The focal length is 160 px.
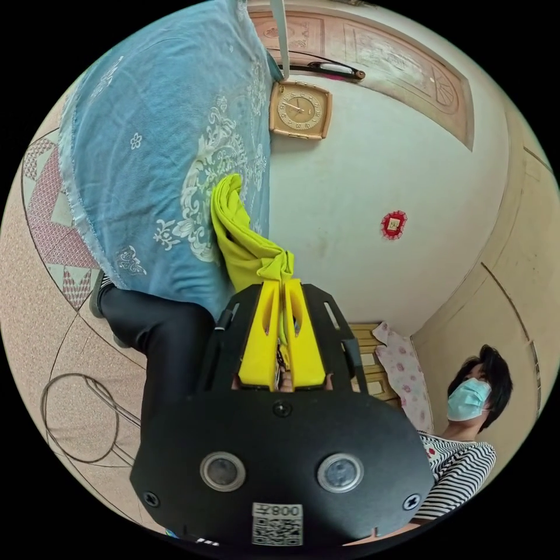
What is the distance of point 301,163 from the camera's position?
40.43 inches

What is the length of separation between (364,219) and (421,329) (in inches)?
104.78

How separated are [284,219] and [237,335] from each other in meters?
1.40

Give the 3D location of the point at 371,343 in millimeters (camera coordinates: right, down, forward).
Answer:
(1275, 836, 2023)

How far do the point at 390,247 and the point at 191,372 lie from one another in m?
1.86

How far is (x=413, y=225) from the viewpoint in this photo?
1.27m

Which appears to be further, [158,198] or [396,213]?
[396,213]

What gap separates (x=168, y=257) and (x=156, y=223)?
7.5 cm

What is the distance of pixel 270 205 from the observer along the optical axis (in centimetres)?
126.4

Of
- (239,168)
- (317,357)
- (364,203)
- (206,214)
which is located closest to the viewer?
(317,357)

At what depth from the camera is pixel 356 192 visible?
3.768ft

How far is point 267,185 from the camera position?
1.07 metres

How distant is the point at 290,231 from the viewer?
4.675ft

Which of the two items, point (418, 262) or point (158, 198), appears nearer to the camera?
point (158, 198)

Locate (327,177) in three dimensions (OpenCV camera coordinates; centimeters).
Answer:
(35.6, -83.6, 109.1)

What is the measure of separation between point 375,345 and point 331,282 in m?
1.20

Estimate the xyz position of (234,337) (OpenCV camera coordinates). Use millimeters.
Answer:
(-24, 27, 78)

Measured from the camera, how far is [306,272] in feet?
5.66

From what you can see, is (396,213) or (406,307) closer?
(396,213)

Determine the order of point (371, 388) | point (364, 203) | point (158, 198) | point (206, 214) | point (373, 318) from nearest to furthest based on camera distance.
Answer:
point (158, 198)
point (206, 214)
point (364, 203)
point (371, 388)
point (373, 318)

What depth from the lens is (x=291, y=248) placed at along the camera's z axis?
1516 millimetres

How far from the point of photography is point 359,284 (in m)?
1.80

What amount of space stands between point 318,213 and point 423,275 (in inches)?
64.12
